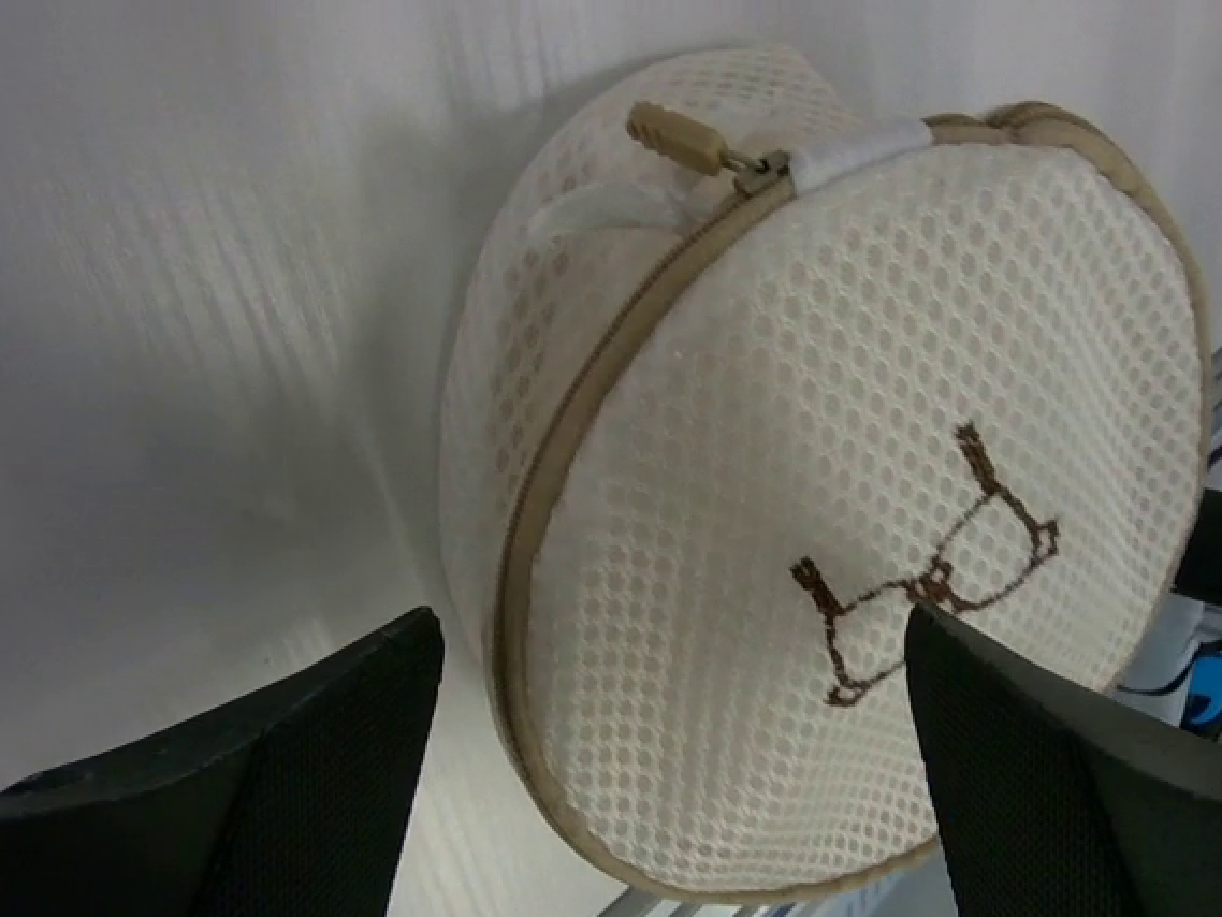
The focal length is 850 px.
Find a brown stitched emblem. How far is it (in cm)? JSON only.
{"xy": [849, 692], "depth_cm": 16.5}
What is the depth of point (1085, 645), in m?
0.191
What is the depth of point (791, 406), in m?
0.135
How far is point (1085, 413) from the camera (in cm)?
16.1
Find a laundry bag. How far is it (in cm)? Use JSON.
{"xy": [806, 370], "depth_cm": 13.4}
